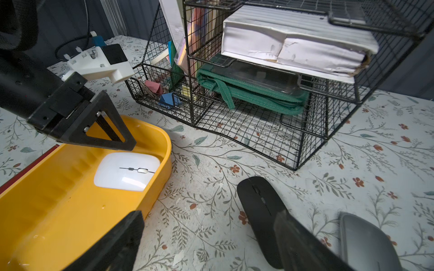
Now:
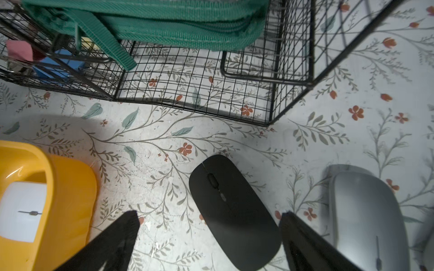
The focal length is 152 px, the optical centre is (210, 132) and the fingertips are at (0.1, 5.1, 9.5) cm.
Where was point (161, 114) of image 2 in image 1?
[221, 143]
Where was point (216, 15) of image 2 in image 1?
[285, 98]
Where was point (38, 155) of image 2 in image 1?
[167, 138]
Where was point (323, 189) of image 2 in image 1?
[336, 226]
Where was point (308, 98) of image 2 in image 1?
[324, 163]
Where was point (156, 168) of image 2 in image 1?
[212, 174]
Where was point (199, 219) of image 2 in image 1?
[237, 218]
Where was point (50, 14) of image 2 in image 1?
[202, 78]
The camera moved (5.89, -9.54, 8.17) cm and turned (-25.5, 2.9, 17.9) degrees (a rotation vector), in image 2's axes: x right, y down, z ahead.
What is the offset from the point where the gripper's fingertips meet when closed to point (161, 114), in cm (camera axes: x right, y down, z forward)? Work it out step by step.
Same point in image 1: (221, 143)
Lens distortion: small
Without the rotation = (221, 143) rotated by (25.5, -2.9, -17.9) degrees = (206, 71)
Disparity in x = 206 − 161 = 45 px
Pixels from centre = 206 − 210 = -4 px
Depth = (focal length × move right − pixels from centre × move ahead) ÷ disparity = (152 × 5.89 − (-4) × 8.17) ÷ 45 = (895.28 − (-32.68)) ÷ 45 = 927.96 ÷ 45 = 20.6 cm
Right of the camera = (x − centre x) × depth ÷ focal length = (161 − 210) × 20.6 ÷ 152 = -6.6 cm
Down from the camera = (y − centre y) × depth ÷ focal length = (114 − 132) × 20.6 ÷ 152 = -2.4 cm
Offset = (right, down, depth) − fingertips = (-6.6, -2.4, 20.6) − (0.1, 5.1, 9.5) = (-6.7, -7.5, 11.1) cm
Would closing now pinch that exact spot? no
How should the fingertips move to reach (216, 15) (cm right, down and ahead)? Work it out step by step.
Same point in image 1: (285, 98)
Lens distortion: small
Without the rotation = (285, 98) rotated by (25.5, -2.9, -17.9) degrees = (265, -13)
Disparity in x = 265 − 216 = 49 px
Pixels from centre = 265 − 210 = 55 px
Depth = (focal length × move right − pixels from centre × move ahead) ÷ disparity = (152 × 5.89 − 55 × 8.17) ÷ 49 = (895.28 − 449.35) ÷ 49 = 445.93 ÷ 49 = 9.1 cm
Right of the camera ≈ 0.4 cm
Down from the camera ≈ -6.6 cm
Offset = (right, down, depth) − fingertips = (0.4, -6.6, 9.1) − (0.1, 5.1, 9.5) = (0.3, -11.7, -0.4) cm
Would closing now pinch that exact spot? no
